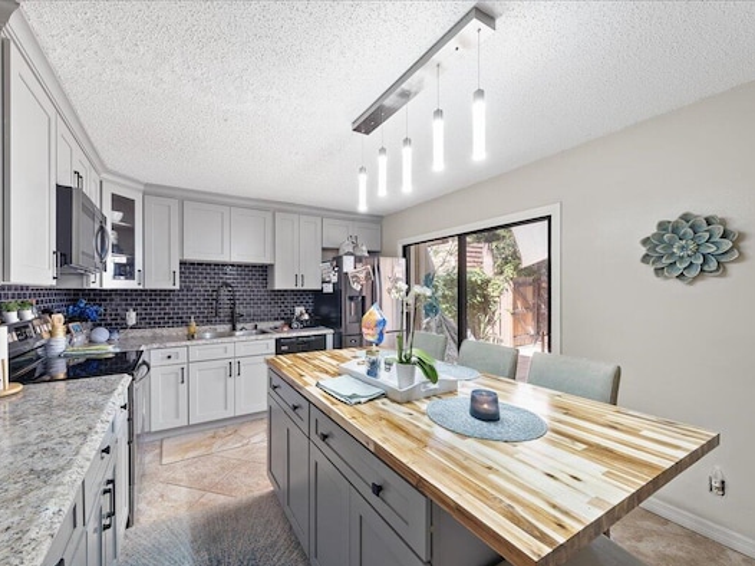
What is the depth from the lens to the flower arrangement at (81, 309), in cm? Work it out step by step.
Edge pixels: (65, 309), (103, 311)
Physical size across the line of sight: about 34.0 cm
Size in the image = sqrt((103 - 65)^2 + (311 - 309)^2) = 38 px
Focal length: about 330 px
Depth = focal length * physical size / size in the image = 330 * 34.0 / 38 = 295.3 cm
